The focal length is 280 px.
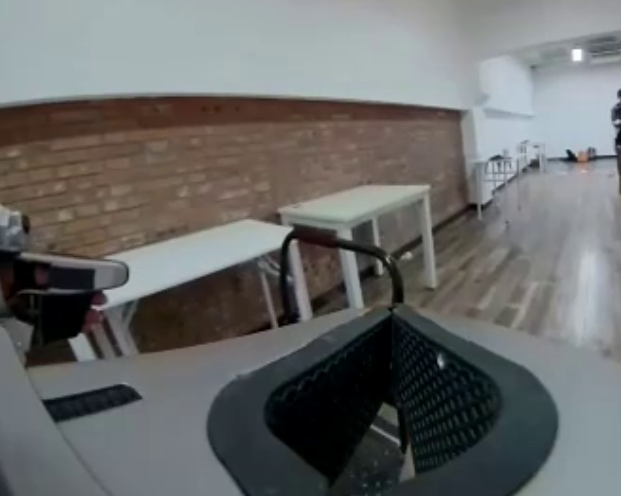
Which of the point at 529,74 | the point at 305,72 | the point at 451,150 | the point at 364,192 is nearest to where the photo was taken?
the point at 305,72

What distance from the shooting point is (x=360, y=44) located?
170.5cm

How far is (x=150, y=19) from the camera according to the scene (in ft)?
3.28

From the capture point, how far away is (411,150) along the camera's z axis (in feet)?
8.16

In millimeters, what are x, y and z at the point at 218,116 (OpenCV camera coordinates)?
(-516, -665, 1438)

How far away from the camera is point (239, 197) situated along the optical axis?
1608 mm

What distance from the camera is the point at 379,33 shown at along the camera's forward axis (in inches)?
70.59

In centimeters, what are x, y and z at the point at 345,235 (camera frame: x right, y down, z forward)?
(16.2, -5.5, 135.9)

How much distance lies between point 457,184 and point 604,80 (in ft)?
13.05

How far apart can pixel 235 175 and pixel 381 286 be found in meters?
1.29

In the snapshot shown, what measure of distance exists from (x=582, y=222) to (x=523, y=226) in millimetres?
644

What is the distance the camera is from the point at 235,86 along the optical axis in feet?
4.31

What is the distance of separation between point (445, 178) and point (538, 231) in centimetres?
119.2

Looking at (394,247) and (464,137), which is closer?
(394,247)

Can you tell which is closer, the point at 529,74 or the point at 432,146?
the point at 432,146

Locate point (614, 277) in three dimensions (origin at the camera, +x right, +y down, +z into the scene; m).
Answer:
(1.940, 0.347, 1.271)

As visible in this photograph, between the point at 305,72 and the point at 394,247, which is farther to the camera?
the point at 394,247

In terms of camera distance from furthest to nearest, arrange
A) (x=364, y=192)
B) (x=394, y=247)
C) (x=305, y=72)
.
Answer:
(x=394, y=247), (x=364, y=192), (x=305, y=72)

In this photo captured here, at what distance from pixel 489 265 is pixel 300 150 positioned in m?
1.68

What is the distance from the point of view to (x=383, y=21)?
178.8cm

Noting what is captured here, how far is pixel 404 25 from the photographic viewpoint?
1.93 m

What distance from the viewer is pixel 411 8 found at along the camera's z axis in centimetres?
195.2

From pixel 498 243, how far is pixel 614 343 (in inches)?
60.36
